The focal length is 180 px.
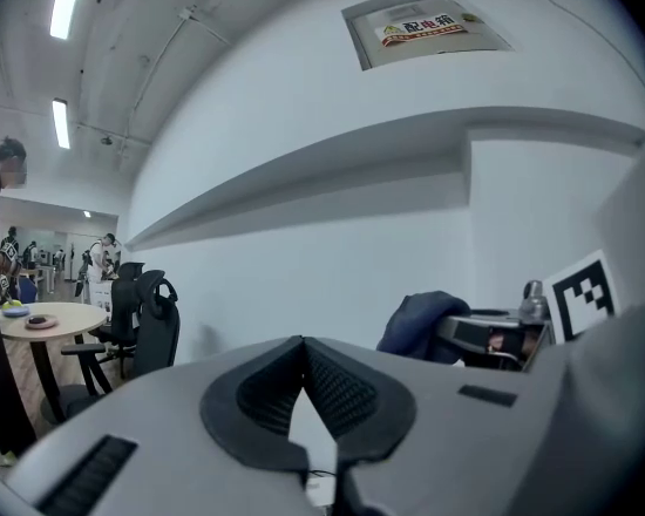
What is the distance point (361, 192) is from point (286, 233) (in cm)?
28.7

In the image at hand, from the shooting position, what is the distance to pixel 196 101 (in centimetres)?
89.8

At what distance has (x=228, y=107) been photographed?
23.89 inches

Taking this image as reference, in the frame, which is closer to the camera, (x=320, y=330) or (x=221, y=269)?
(x=320, y=330)

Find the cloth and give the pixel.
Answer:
(430, 323)

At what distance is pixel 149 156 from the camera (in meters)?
1.67

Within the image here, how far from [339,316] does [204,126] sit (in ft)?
3.81

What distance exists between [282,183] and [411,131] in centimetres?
43.3

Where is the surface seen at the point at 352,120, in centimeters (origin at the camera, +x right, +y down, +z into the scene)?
(7.3, -30.2, 33.0)

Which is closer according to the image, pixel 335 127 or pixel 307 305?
pixel 335 127

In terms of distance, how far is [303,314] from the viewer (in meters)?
0.57

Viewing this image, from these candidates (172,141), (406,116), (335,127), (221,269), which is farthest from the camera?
(172,141)

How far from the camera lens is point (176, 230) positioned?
111.2 cm

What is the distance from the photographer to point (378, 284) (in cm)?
47.0

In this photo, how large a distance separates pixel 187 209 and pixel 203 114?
0.63 m

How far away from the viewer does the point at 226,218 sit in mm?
780

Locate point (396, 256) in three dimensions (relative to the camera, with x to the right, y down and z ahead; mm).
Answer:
(193, -4, 450)

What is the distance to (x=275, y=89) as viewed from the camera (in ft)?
1.51
